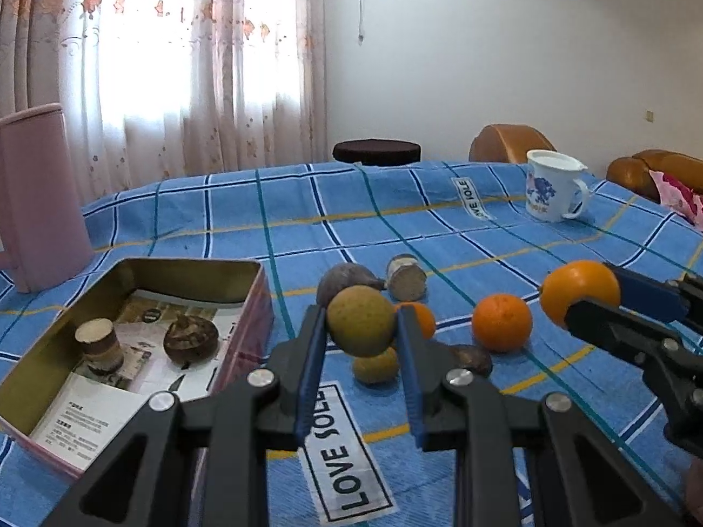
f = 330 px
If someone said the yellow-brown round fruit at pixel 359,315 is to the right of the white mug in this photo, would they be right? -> no
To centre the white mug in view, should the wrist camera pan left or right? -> right
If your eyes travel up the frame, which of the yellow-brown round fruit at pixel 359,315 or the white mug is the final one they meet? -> the white mug
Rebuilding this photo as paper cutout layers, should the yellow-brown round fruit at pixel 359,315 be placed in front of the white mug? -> yes
